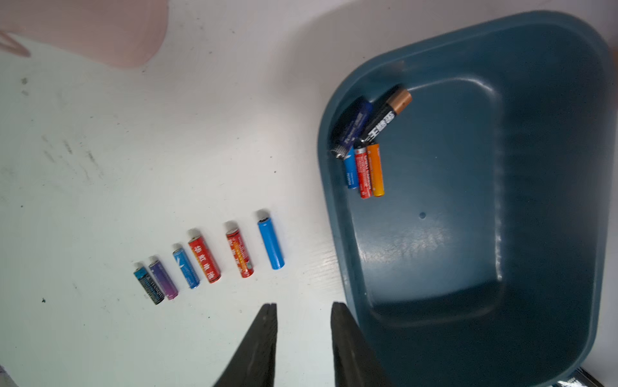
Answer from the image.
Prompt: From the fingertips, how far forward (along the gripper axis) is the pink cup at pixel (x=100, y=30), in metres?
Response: 0.112 metres.

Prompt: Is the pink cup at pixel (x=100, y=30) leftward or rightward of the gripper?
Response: Left.

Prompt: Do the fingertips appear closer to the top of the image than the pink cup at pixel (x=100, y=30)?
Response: No.

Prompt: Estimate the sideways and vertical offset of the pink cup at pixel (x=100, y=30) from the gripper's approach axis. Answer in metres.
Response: Left 0.138 metres and up 0.113 metres.

